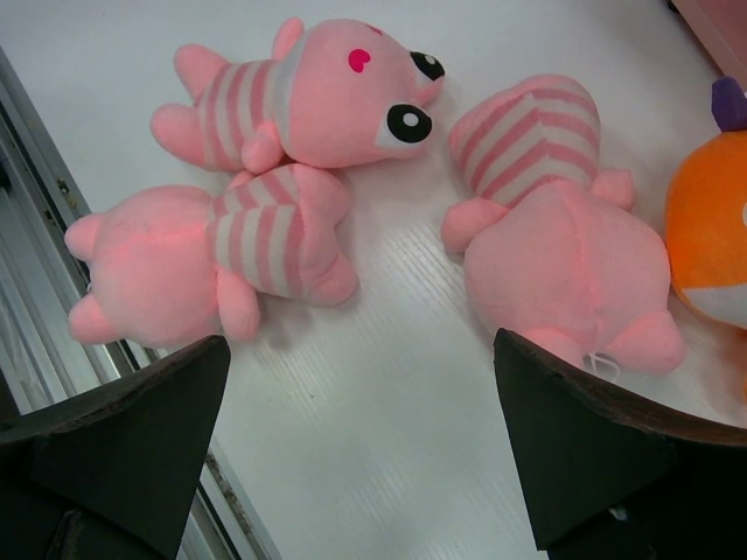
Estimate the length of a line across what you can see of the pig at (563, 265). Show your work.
Physical size ≈ 16.9 cm
Opposite edges: (484, 102), (607, 355)
Size in the image = √((607 − 484)² + (355 − 102)²) = 281 px
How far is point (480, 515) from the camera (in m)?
0.292
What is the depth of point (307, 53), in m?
0.292
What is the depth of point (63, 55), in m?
0.449
